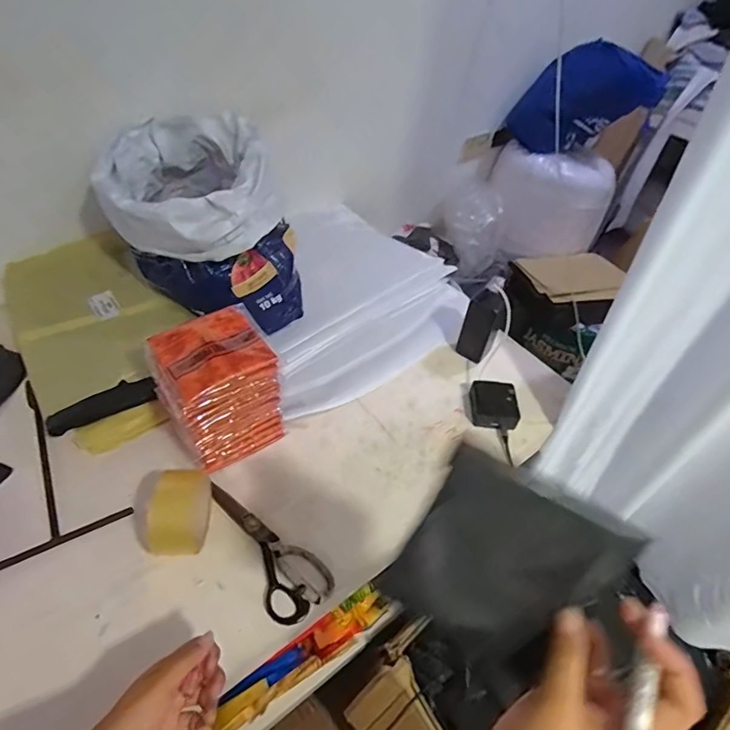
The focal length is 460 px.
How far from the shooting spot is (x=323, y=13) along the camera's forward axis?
0.964 metres

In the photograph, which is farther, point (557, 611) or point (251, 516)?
point (251, 516)

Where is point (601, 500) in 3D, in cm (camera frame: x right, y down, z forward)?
(45.6, 26.1, 88.5)

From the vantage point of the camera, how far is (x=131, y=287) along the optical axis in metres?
0.866

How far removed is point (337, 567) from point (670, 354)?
58.5cm

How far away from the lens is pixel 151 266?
0.760 metres

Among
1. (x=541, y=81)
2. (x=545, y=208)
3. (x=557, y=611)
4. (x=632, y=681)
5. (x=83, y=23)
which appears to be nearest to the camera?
(x=632, y=681)

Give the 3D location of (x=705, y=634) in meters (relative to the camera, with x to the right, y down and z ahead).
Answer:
(0.670, 0.530, 0.903)

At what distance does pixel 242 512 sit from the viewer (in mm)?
623

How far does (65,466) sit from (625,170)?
2.210m

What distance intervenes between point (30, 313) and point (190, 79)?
0.544 meters

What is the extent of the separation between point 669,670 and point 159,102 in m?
0.911

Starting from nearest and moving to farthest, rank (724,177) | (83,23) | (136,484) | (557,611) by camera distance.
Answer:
(557,611) < (83,23) < (724,177) < (136,484)

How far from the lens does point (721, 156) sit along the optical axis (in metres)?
0.508

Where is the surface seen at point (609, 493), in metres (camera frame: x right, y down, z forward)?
(0.468, 0.247, 0.878)

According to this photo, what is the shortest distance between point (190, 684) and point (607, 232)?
231.3 centimetres

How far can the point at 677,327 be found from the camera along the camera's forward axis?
0.672 m

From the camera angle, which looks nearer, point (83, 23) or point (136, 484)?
point (83, 23)

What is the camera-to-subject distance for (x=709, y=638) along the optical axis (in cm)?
91.1

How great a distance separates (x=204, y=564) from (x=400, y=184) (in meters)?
1.397

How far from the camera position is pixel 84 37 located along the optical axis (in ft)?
1.432

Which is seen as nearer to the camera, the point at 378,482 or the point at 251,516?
the point at 251,516

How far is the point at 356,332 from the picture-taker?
0.899 m
